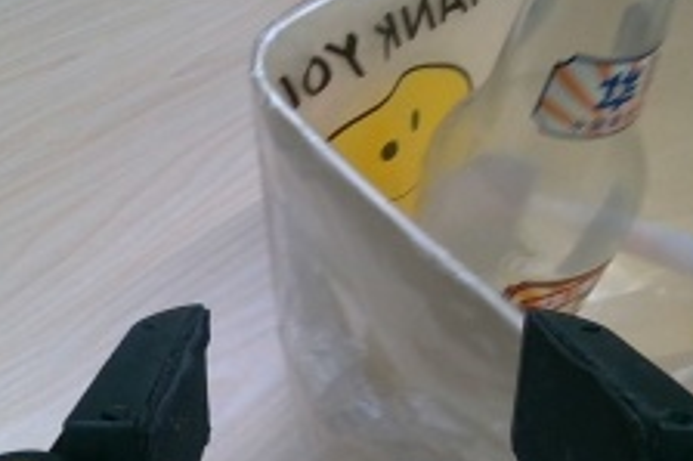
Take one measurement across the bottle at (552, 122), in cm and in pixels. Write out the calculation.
Real span ≈ 4.5 cm
Endpoints: (459, 106), (639, 138)
Apparent span = √((639 - 459)² + (138 - 106)²) = 183 px
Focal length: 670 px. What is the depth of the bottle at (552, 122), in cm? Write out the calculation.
Distance = focal length × real span / apparent span = 670 × 4.5 / 183 = 16.5 cm
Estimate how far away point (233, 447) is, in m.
0.282
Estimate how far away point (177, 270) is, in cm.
32.8
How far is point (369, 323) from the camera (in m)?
0.179
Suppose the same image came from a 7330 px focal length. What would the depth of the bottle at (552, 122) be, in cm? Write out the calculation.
Distance = focal length × real span / apparent span = 7330 × 4.5 / 183 = 180.2 cm
